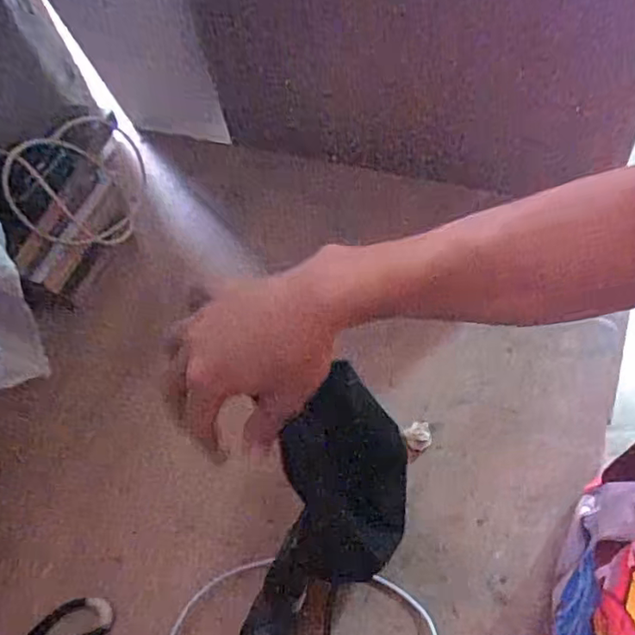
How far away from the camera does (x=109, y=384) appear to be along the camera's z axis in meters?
0.68

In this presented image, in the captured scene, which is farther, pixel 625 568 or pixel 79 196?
pixel 79 196

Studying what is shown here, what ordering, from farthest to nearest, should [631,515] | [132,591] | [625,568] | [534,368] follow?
1. [534,368]
2. [132,591]
3. [631,515]
4. [625,568]

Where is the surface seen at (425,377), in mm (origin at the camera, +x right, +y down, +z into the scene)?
(117, 67, 638)

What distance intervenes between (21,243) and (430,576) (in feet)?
1.92

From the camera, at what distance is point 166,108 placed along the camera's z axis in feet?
3.06

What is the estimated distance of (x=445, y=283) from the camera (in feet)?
1.28

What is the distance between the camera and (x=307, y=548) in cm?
46.9

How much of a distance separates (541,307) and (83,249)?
57.8cm

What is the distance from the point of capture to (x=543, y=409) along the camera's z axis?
60.6 centimetres

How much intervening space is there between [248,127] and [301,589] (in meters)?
0.69

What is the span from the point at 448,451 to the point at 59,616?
403 millimetres

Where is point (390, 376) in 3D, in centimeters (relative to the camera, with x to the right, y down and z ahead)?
(7.9, 6.5, 63.9)

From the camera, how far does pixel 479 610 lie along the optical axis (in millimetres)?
494

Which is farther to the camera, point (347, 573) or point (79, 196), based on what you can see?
point (79, 196)

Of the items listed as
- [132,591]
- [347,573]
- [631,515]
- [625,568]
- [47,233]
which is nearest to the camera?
[625,568]

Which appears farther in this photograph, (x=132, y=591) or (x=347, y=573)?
(x=132, y=591)

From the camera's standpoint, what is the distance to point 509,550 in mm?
525

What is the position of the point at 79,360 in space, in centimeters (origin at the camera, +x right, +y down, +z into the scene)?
(-25.4, 5.3, 68.3)

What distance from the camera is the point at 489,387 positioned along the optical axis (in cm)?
62.7

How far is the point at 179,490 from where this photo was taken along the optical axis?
588 millimetres

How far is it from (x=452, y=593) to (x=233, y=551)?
0.21 metres

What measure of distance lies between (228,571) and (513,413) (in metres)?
0.33
